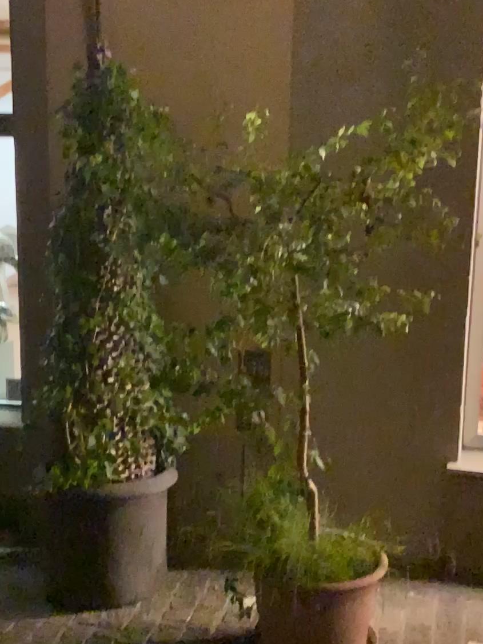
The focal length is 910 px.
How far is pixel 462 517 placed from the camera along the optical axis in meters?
3.79

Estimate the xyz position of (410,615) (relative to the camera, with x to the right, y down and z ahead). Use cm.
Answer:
(63, 110, 339)

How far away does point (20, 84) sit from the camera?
4061mm

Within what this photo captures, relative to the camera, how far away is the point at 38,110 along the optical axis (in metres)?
4.02

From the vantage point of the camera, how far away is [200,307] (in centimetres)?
330

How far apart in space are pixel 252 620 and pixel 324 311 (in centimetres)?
117

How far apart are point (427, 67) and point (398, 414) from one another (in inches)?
55.0

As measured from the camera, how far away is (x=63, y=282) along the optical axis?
3.50 m

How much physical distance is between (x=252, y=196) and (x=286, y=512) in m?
1.05

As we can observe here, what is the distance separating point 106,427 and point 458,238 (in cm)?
153

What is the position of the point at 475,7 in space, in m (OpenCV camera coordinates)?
(0.89, -1.20, 3.60)

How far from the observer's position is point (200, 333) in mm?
3173

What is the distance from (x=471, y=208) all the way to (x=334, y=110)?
0.68 meters

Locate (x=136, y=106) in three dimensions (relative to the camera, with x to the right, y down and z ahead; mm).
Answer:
(-399, -817, 3488)

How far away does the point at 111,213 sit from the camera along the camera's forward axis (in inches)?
133

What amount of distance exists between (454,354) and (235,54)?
1520mm

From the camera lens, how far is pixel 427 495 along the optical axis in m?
3.86

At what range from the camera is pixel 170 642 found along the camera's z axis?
3.08 meters
